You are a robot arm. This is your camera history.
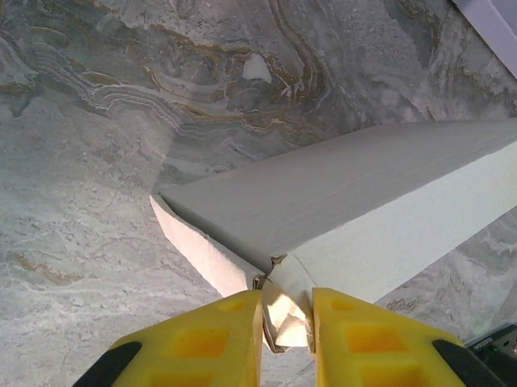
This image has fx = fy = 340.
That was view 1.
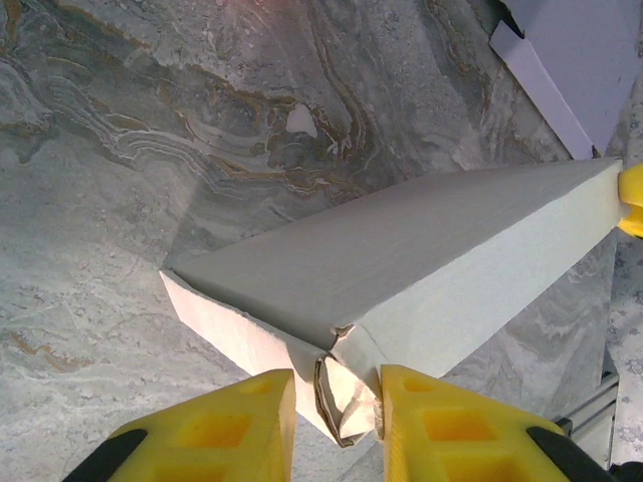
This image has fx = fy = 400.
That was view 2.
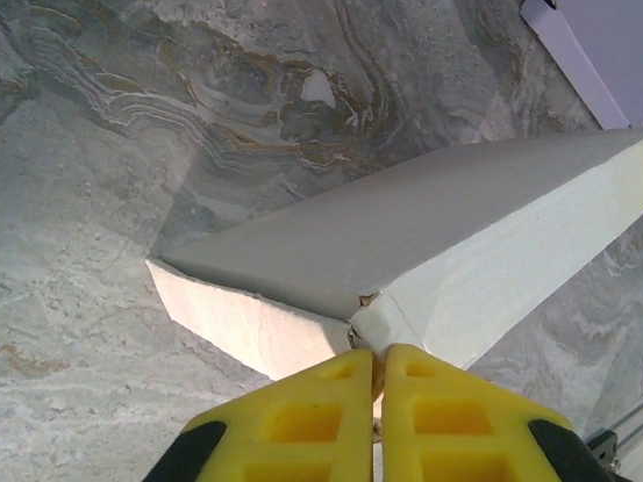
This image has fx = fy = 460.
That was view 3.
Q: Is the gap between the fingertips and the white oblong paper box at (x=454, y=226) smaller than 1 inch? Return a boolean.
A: false
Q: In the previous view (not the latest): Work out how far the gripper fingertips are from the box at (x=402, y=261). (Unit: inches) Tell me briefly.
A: 2 inches.
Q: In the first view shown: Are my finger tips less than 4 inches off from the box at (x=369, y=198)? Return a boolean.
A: true
